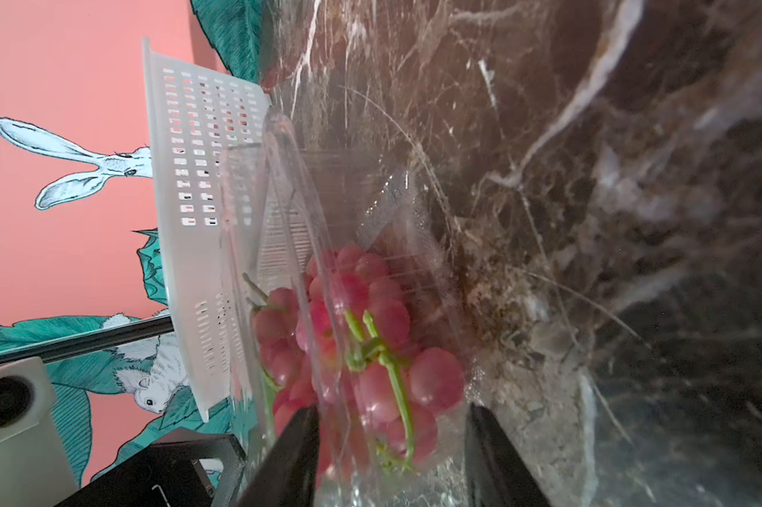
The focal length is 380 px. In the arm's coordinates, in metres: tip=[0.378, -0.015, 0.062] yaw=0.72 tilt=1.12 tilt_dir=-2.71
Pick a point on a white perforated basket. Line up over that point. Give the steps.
White perforated basket: at (205, 109)
Spot straight below the gripper: (534, 369)
Offset right in the picture ≈ -0.301 m
Offset up in the picture ≈ 0.075 m
Picture right, in the arm's axes = (cos(yaw), sin(yaw)) = (cos(0.72), sin(0.72)) = (0.752, 0.659)
Picture up, in the arm's axes = (-sin(yaw), cos(yaw)) = (-0.659, 0.752)
Move = offset right × picture right + offset up × picture up = -0.301 × (0.752, 0.659) + 0.075 × (-0.659, 0.752) = (-0.276, -0.142) m
New position = tip + move = (0.378, -0.015) + (-0.276, -0.142) = (0.102, -0.157) m
Length of the move = √((-0.276)² + (-0.142)²) = 0.310 m
Already lined up (within 0.02 m)? 0.310 ≥ 0.02, so no
